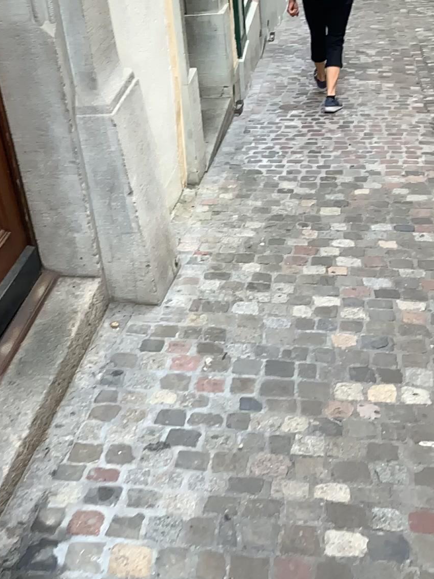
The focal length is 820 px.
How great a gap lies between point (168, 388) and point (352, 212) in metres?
1.73

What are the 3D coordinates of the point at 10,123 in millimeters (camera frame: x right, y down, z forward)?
(-715, -574, 2783)

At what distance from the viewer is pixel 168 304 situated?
3.12 meters

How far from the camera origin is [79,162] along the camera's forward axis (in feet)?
9.41

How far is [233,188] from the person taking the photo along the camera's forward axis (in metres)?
4.36

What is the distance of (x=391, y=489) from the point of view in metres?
2.19

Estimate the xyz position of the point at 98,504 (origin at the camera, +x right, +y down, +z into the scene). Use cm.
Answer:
(-31, 57, 218)

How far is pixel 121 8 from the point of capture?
10.9 ft

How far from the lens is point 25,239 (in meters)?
3.00

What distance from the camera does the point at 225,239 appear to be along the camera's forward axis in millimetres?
3730

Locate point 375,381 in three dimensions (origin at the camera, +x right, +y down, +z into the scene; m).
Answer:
(0.50, 0.29, 2.65)

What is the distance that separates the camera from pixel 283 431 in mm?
2427

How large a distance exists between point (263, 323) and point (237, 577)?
3.91 ft

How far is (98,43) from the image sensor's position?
279 centimetres

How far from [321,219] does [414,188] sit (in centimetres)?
66
